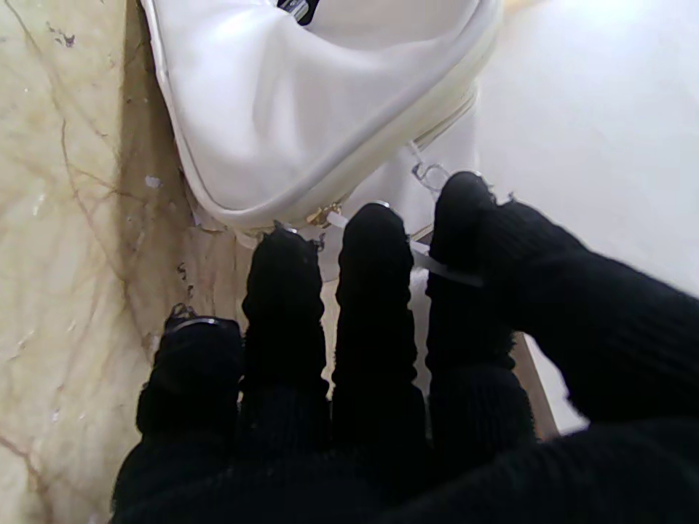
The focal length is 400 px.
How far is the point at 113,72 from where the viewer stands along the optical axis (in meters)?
0.19

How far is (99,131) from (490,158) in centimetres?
59.9

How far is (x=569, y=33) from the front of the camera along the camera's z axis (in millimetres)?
771

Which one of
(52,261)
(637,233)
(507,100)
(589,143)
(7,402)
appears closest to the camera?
(7,402)

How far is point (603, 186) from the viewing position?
54.2 cm

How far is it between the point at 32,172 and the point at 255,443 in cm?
12.6

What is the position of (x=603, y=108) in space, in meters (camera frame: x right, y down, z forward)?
(0.407, -0.246, 0.626)

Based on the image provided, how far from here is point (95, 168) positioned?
168 millimetres

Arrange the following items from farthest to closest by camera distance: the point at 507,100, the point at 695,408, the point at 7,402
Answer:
the point at 507,100, the point at 7,402, the point at 695,408

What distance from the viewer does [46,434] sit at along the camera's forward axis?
0.12m

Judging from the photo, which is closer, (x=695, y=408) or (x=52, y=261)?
(x=695, y=408)

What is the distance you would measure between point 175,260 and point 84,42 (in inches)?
4.16

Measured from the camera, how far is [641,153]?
551 millimetres

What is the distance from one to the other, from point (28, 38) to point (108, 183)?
0.06 m

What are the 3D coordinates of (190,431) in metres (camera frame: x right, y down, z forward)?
(-0.034, 0.036, 0.084)

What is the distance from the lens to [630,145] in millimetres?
567

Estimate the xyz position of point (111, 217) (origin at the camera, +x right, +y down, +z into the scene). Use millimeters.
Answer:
(-102, -19, 171)

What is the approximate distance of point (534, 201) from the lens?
1.877 feet

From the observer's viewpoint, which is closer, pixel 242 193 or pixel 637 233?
pixel 242 193

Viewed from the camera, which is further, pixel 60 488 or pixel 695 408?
pixel 60 488

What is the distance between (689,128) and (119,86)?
698 mm

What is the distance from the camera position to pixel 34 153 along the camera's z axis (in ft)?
0.46

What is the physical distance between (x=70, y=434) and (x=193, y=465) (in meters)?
0.08
